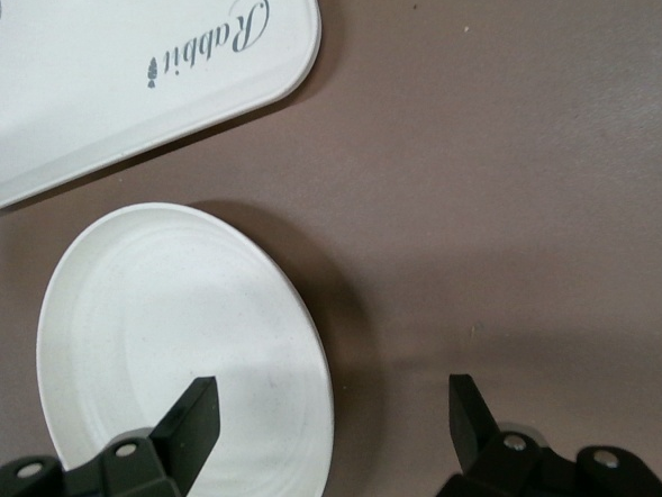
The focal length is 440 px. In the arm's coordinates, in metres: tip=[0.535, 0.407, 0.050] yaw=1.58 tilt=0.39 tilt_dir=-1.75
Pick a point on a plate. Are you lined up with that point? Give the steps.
Plate: pixel (170, 328)
Spot straight below the gripper: (379, 346)
Gap right in the picture: about -0.126 m
Gap up in the picture: about -0.001 m
Picture right, in the arm's axes = (cos(yaw), sin(yaw)) = (cos(1.58), sin(1.58)) = (-0.009, 1.000)
Picture up, in the arm's axes = (-sin(yaw), cos(yaw)) = (-1.000, -0.009)
Move = gap right * picture right + gap up * picture up = -0.126 * (-0.009, 1.000) + (-0.001) * (-1.000, -0.009) = (0.002, -0.126) m
New position = tip + move = (0.535, 0.407) + (0.002, -0.126) = (0.537, 0.281) m
Distance to move = sqrt(0.002^2 + (-0.126)^2) = 0.126 m
Lined up (within 0.02 m)? 0.126 >= 0.02, so no
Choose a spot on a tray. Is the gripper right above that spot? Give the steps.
Tray: pixel (111, 81)
Spot straight below the gripper: (379, 346)
Gap right in the picture: about -0.165 m
Gap up in the picture: about 0.146 m
Picture right, in the arm's axes = (cos(yaw), sin(yaw)) = (cos(1.58), sin(1.58)) = (-0.009, 1.000)
Picture up, in the arm's axes = (-sin(yaw), cos(yaw)) = (-1.000, -0.009)
Move = gap right * picture right + gap up * picture up = -0.165 * (-0.009, 1.000) + 0.146 * (-1.000, -0.009) = (-0.145, -0.166) m
New position = tip + move = (0.535, 0.407) + (-0.145, -0.166) = (0.390, 0.241) m
Distance to move = sqrt((-0.145)^2 + (-0.166)^2) = 0.220 m
Lined up (within 0.02 m)? 0.220 >= 0.02, so no
